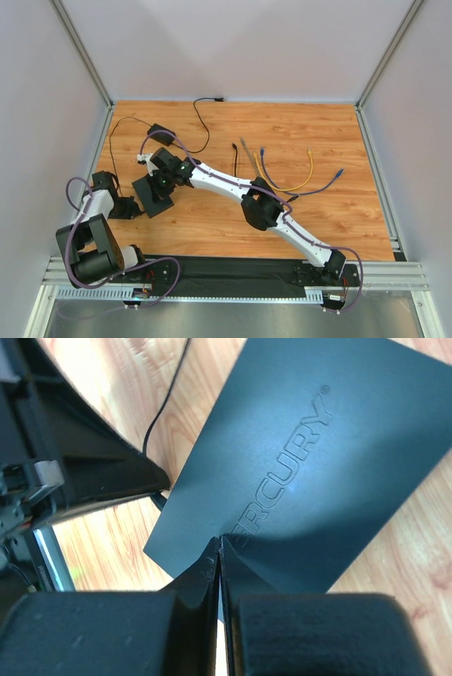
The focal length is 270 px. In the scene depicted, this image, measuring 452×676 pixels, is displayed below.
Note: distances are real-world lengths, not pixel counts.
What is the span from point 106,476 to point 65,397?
0.143 ft

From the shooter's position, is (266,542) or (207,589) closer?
(207,589)

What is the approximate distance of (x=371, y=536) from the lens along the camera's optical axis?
117 millimetres

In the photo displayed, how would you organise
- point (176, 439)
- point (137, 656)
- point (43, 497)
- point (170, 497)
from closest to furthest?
point (137, 656) < point (43, 497) < point (170, 497) < point (176, 439)

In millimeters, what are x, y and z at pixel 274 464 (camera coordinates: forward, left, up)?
(131, -25, 20)

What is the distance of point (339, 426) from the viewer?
0.116 metres

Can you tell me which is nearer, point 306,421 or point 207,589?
point 207,589

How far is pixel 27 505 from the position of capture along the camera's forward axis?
0.103 meters

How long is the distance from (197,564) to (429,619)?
0.121 metres

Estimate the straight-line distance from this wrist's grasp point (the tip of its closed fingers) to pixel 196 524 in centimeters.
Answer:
1.8

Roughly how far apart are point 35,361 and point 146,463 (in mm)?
73

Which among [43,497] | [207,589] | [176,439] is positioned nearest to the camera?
[207,589]

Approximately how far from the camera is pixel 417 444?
0.346 ft

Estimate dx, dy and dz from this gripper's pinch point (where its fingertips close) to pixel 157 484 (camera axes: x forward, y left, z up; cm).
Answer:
(2.6, 4.1, 3.4)

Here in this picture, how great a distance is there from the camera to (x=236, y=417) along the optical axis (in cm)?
13.6

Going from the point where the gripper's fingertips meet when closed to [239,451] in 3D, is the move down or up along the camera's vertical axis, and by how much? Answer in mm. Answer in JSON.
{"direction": "up", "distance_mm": 48}

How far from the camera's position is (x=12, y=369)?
10.3 cm

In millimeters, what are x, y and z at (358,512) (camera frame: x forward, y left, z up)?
(118, -59, -3)

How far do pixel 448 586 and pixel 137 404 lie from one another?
0.211 meters

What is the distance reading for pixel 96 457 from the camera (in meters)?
0.138

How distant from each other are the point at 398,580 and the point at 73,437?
7.05 inches

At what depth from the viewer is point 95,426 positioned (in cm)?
14.9

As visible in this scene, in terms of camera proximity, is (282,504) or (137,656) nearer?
(137,656)

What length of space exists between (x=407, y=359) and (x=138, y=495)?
14.3 centimetres

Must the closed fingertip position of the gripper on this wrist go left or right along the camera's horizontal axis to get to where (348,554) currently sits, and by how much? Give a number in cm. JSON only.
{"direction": "right", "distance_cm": 5.7}

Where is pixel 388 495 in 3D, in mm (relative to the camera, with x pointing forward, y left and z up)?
(112, -68, 4)

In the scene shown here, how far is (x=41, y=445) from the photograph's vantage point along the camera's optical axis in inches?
4.27
